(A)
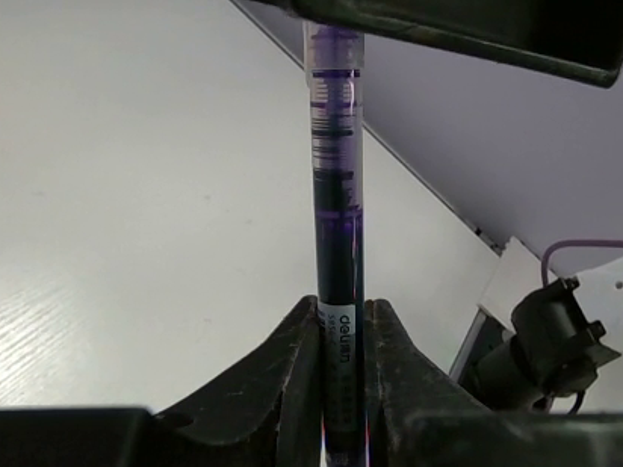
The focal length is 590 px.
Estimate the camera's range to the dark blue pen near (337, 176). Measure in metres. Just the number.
0.105

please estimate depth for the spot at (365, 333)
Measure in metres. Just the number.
0.118

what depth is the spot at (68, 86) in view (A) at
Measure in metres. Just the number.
0.538

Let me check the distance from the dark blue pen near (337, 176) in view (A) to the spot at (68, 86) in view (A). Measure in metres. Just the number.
0.498

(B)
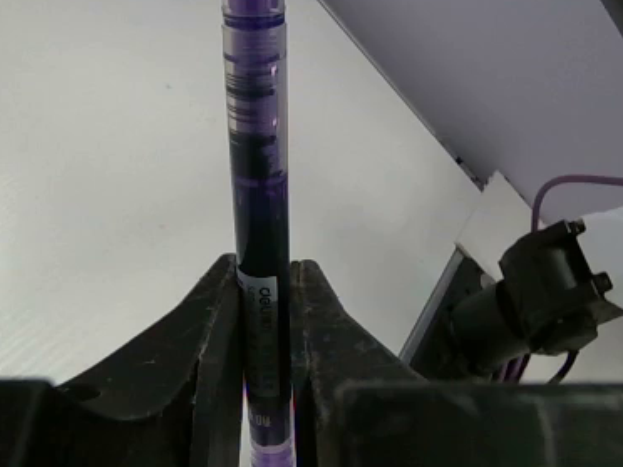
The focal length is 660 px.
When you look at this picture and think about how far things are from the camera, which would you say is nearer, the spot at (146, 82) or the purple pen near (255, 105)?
purple pen near (255, 105)

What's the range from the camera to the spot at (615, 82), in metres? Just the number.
0.701

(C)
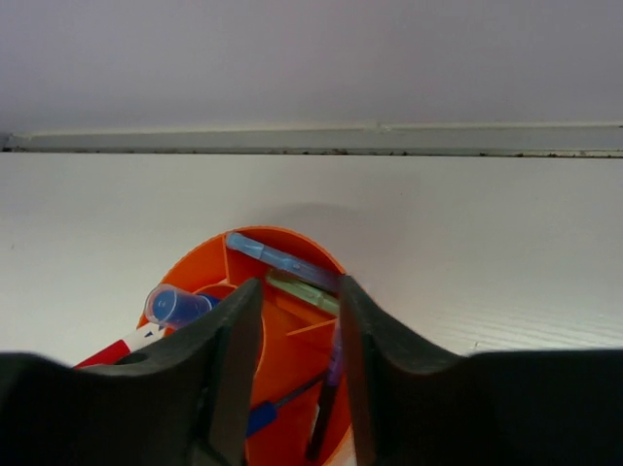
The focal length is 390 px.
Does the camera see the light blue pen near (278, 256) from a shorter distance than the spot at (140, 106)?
Yes.

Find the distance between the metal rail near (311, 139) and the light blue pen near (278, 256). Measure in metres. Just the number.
0.183

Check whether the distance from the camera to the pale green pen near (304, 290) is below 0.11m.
No.

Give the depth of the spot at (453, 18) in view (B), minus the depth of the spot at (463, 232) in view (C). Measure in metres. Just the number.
0.455

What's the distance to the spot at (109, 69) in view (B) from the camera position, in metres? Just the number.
0.470

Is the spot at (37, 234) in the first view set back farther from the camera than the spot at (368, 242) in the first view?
No.

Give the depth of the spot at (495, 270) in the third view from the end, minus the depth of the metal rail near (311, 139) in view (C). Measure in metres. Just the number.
0.362

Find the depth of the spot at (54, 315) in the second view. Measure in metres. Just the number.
0.355

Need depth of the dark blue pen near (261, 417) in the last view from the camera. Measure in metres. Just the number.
0.184

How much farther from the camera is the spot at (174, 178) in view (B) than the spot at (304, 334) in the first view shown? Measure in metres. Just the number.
0.347

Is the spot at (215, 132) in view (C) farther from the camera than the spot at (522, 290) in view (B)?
No.

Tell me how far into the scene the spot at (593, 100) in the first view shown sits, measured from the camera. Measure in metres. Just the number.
0.682

